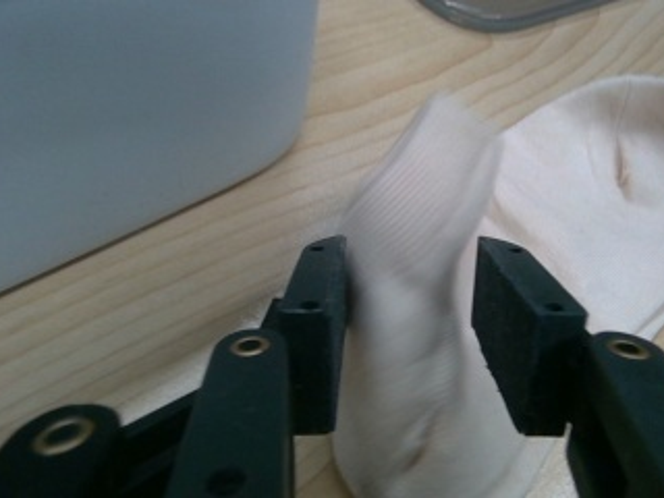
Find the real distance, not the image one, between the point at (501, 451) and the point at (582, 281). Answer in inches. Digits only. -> 2.6
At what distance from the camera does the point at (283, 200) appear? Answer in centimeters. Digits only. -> 14.9
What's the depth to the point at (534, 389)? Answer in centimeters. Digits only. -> 7.0
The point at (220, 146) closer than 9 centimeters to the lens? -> No.
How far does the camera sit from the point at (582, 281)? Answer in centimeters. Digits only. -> 13.1
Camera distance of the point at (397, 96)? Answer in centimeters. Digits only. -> 18.3
